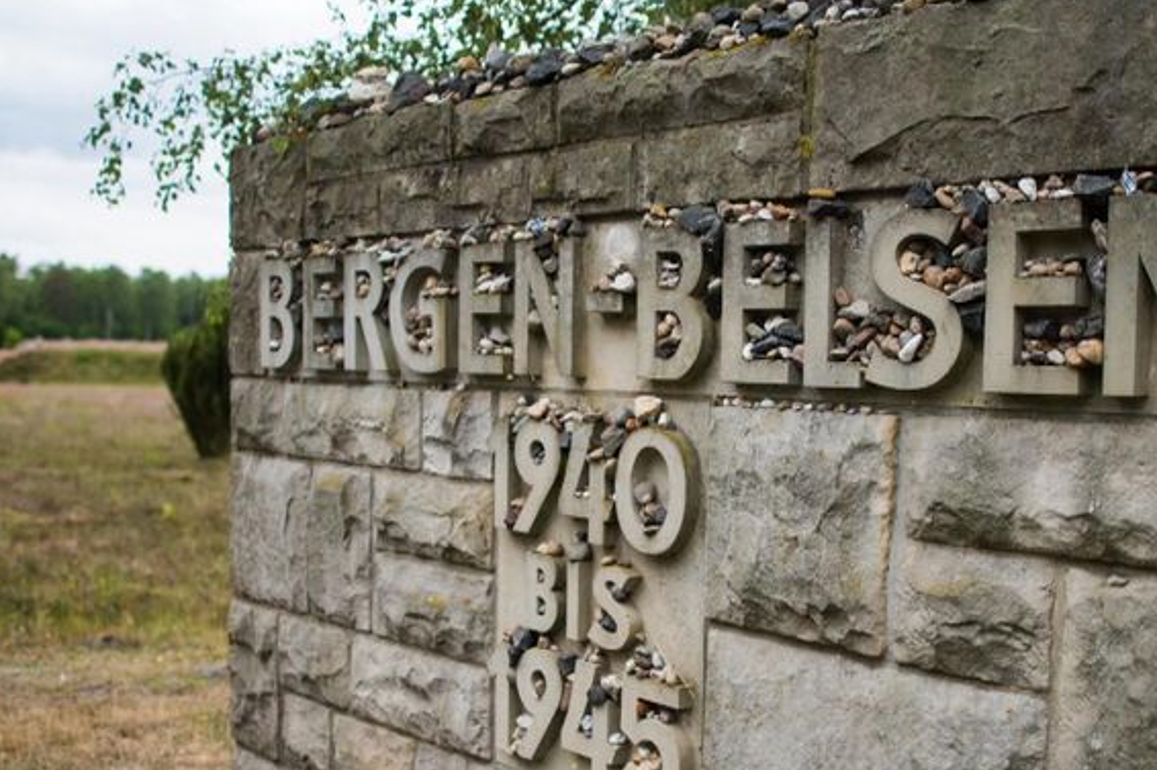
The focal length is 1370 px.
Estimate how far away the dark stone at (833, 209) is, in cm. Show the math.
Edge pixels: (807, 208), (854, 210)
Real span ≈ 9.4 cm
Span in pixels = √((854 - 807)² + (210 - 208)²) = 47 px
Distance from the camera = focal length × real span / span in pixels = 1370 × 9.4 / 47 = 274.0 cm
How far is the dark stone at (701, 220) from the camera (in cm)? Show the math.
Edge pixels: (675, 219), (720, 219)
Real span ≈ 9.9 cm
Span in pixels = 720 - 675 = 45 px
Distance from the camera = focal length × real span / span in pixels = 1370 × 9.9 / 45 = 301.4 cm
